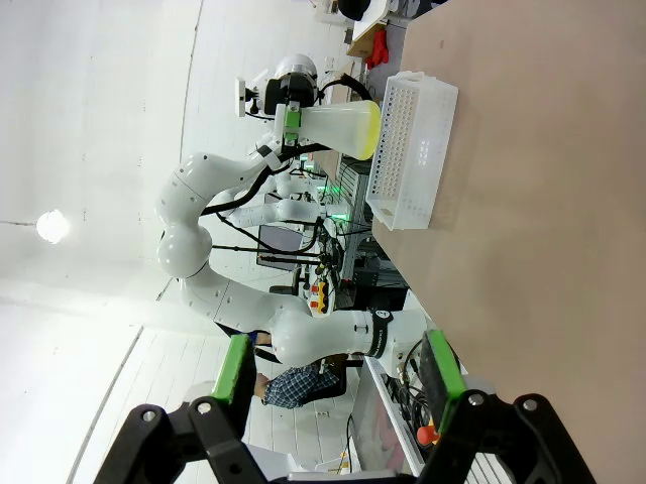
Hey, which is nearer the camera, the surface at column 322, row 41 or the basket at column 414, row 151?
the basket at column 414, row 151

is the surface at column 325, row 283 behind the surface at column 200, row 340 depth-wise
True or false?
false

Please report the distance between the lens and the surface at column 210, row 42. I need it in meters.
3.65 m

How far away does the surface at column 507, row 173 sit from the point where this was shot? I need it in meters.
0.44 m

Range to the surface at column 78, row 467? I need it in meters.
1.76 m

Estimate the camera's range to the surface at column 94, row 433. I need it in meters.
2.09 m

